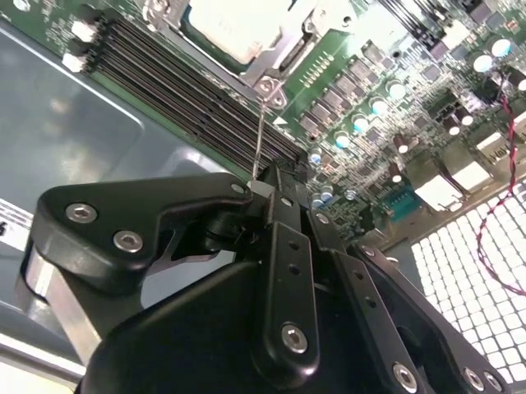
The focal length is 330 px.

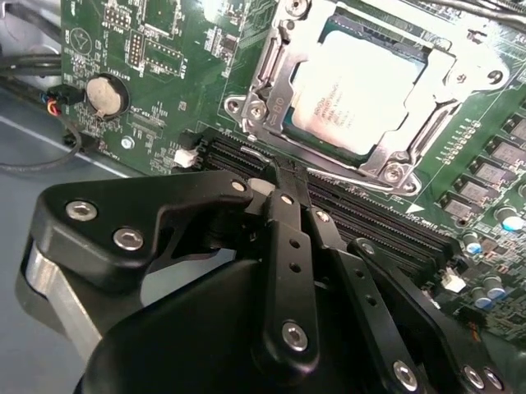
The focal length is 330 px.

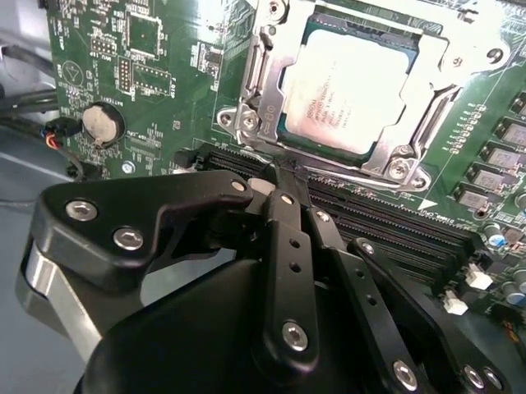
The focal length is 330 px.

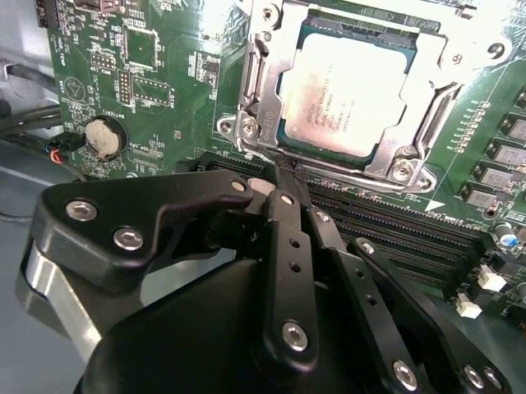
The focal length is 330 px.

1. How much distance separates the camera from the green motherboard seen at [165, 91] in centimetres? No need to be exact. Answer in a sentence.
From the lens, the green motherboard seen at [165, 91] is about 16 centimeters away.
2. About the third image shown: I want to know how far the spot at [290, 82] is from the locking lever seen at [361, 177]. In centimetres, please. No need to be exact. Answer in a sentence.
The vector from the spot at [290, 82] to the locking lever seen at [361, 177] has a length of 6 centimeters.
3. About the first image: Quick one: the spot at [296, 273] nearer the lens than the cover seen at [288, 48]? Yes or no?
Yes
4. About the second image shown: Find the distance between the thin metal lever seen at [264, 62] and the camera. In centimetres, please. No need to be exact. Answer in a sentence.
The estimated depth of the thin metal lever seen at [264, 62] from the camera is 14 centimeters.
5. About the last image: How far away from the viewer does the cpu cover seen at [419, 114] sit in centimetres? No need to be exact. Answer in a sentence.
The estimated depth of the cpu cover seen at [419, 114] from the camera is 12 centimeters.
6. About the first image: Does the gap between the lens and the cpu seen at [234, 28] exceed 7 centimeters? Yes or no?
Yes
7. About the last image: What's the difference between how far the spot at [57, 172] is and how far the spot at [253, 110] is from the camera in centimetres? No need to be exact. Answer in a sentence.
The spot at [57, 172] sits deeper in the scene than the spot at [253, 110], by 6 centimeters.
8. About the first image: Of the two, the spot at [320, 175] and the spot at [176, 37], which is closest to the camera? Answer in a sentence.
In the depth comparison of the spot at [320, 175] and the spot at [176, 37], the closer one is the spot at [176, 37].
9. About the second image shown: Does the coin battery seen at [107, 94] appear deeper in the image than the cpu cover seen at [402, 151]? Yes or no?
Yes
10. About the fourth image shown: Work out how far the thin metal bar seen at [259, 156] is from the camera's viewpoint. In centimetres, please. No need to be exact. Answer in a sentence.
The image puts the thin metal bar seen at [259, 156] at a depth of 16 centimeters.
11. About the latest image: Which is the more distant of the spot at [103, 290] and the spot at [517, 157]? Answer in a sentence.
Between the spot at [103, 290] and the spot at [517, 157], the one lying at greater depth is the spot at [517, 157].
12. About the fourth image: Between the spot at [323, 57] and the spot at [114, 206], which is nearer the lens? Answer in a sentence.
Checking the spot at [114, 206] against the spot at [323, 57], the one with less depth is the spot at [114, 206].
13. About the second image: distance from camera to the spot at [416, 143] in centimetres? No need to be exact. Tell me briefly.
The spot at [416, 143] sits 14 centimeters from the camera.
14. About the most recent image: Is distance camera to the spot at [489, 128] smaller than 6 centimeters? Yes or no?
No
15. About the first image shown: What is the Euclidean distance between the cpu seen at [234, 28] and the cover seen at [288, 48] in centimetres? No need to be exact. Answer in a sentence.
distance from the cpu seen at [234, 28] to the cover seen at [288, 48] is roughly 3 centimeters
